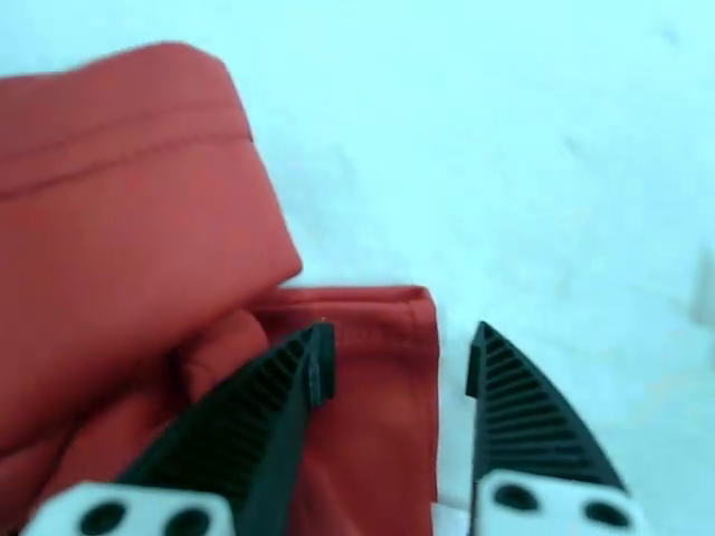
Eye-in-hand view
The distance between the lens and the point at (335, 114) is 13.5 cm.
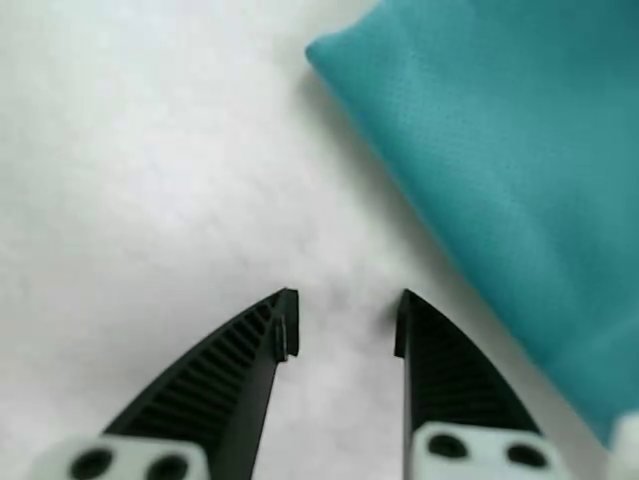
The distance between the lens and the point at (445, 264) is 16.3 cm.
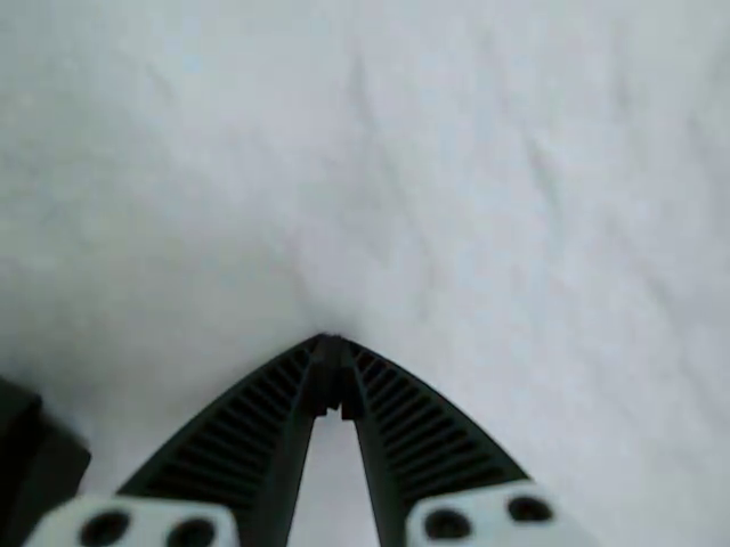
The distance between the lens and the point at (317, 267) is 12.0 cm.
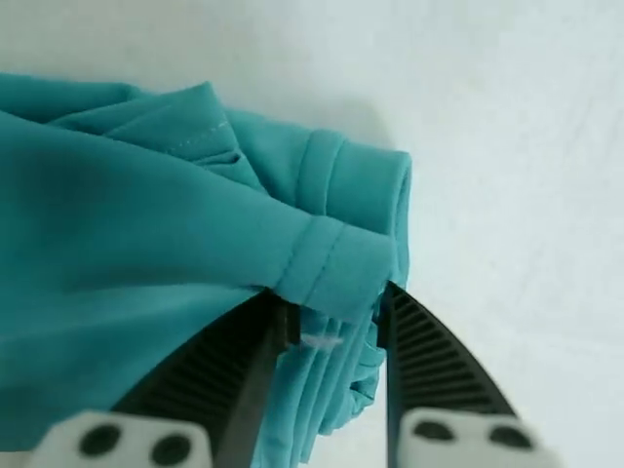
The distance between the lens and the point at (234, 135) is 12.1 cm.
